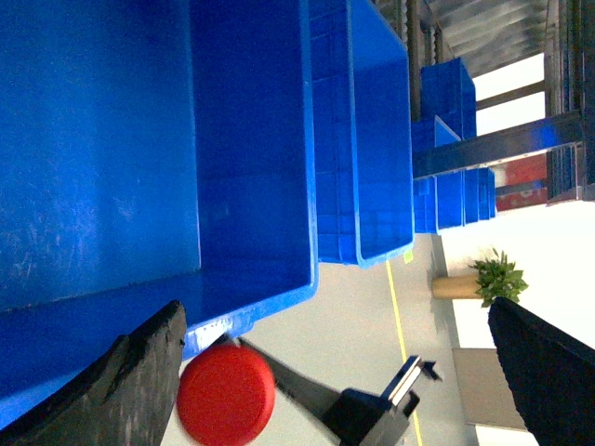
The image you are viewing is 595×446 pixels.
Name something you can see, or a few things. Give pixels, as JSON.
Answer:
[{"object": "pale floor", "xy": [353, 317]}]

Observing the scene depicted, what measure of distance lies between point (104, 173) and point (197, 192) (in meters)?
0.12

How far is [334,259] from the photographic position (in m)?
0.55

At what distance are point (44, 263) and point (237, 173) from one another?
21.8 cm

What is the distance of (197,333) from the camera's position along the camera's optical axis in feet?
0.85

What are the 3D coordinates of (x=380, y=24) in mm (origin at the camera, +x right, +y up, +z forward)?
(150, 364, 657)

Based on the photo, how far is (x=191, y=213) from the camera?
1.546ft

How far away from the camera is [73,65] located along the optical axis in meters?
0.36

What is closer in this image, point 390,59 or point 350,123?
point 350,123

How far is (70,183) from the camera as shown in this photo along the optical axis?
0.35 meters

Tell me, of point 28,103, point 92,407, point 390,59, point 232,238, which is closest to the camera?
point 92,407

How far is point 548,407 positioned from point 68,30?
1.483 feet

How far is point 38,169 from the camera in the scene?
0.33 m

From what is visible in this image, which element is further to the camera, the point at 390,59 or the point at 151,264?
the point at 390,59

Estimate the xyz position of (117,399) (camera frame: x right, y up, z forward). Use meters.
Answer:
(-0.033, -0.031, 0.067)

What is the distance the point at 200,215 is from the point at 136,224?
89 millimetres

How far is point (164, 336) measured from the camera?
83 mm

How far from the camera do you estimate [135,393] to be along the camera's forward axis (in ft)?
0.24
